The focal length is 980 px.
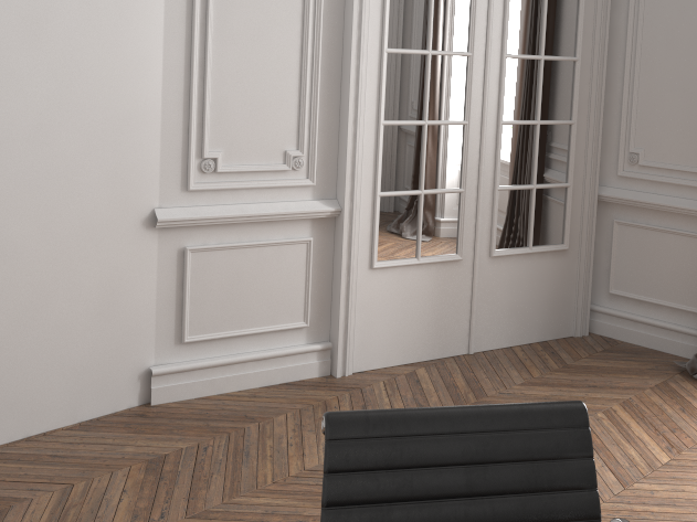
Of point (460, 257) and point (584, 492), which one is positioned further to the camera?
point (460, 257)

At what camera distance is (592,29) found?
496cm

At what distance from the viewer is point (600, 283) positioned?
5.36 meters

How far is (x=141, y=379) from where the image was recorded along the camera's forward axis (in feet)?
13.8

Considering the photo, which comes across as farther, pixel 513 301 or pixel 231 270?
pixel 513 301

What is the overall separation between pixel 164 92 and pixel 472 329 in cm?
197

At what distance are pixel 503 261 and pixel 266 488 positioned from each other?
1967mm

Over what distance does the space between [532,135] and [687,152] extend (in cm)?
80

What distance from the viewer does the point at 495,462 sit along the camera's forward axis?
5.63ft

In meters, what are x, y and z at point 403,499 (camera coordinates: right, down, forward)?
(0.09, 0.39, 1.68)

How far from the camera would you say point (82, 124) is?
12.3ft

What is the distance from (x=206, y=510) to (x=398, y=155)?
1.88 meters

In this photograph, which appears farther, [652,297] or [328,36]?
[652,297]

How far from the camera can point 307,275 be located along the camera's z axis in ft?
14.7

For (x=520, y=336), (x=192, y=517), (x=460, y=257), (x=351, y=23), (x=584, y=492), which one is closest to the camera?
(x=584, y=492)

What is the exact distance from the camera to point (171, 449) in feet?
12.5

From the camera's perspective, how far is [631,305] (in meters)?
5.25

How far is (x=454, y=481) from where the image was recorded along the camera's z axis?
170cm

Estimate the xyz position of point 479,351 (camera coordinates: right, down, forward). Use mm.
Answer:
(669, 455, 5025)

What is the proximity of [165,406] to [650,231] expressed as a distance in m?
2.61

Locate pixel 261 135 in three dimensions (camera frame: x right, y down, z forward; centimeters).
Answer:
(-38, -54, 423)

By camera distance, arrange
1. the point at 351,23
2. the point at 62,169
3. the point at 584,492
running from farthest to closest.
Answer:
the point at 351,23 > the point at 62,169 > the point at 584,492

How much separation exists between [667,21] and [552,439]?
146 inches
